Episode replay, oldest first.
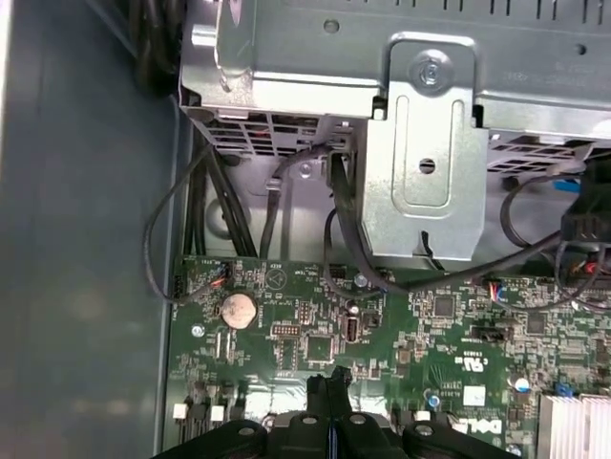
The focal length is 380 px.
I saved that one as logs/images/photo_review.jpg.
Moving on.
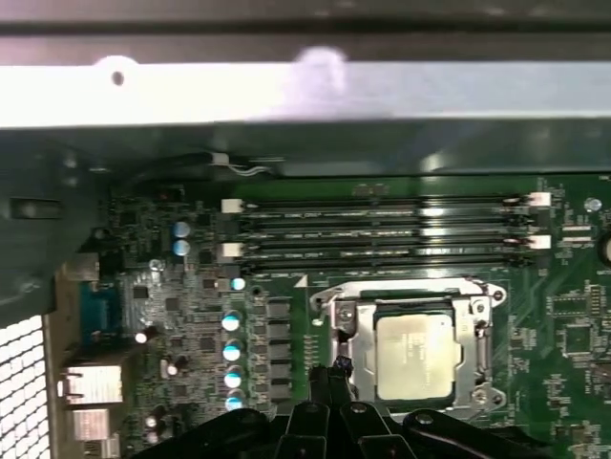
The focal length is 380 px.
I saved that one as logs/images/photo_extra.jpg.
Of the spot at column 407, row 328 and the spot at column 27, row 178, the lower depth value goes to the spot at column 27, row 178.
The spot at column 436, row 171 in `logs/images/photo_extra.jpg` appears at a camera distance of 19 cm.
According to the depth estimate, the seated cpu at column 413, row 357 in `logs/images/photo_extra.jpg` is 19 cm from the camera.
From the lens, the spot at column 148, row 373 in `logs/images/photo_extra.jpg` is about 19 cm away.
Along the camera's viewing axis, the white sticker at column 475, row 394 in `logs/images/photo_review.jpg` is 23 cm out.
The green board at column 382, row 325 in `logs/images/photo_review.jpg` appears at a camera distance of 23 cm.
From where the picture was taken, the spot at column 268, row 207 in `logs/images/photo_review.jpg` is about 24 cm away.
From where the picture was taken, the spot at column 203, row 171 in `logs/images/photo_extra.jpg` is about 17 cm away.
